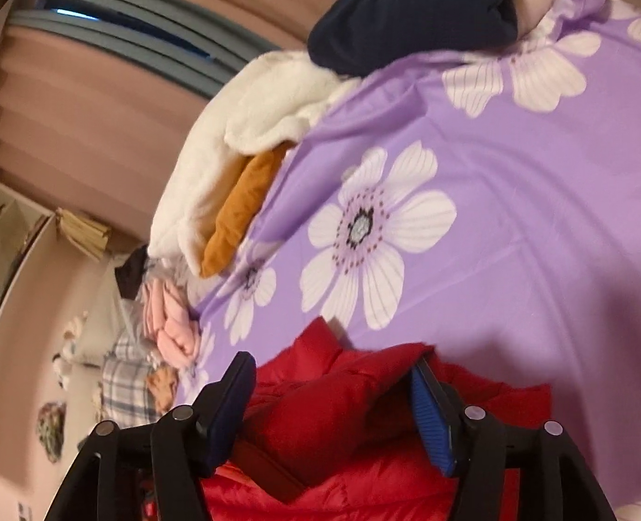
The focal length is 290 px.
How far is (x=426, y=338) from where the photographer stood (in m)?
0.20

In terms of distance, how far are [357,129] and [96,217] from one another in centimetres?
180.2

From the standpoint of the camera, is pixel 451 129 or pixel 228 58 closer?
pixel 451 129

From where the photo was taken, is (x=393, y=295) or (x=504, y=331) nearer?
(x=504, y=331)

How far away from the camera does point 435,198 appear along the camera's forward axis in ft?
0.83

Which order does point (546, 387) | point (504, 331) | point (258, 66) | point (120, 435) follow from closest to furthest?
point (120, 435), point (546, 387), point (504, 331), point (258, 66)

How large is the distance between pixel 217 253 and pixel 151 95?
102.5cm

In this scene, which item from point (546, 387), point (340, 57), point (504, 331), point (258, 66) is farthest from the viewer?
point (258, 66)

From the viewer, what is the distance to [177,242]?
0.57 metres

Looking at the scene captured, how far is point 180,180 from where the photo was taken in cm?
52.0

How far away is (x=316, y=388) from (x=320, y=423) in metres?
0.02

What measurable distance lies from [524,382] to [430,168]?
0.739ft

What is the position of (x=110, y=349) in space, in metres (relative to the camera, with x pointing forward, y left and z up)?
(1.063, 1.028, -0.405)

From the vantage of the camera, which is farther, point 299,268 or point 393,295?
point 299,268

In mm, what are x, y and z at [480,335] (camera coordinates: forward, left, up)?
(167, -108, -49)

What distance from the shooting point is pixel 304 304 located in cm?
36.9

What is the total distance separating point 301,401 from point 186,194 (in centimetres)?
52.3

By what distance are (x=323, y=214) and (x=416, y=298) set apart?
0.23 m

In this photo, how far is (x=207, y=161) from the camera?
48.0 cm

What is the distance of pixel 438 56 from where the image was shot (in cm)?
25.4

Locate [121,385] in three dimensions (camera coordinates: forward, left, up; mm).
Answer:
(869, 819, -485)

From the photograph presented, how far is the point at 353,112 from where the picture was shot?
33.6 centimetres

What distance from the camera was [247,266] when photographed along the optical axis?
535 millimetres
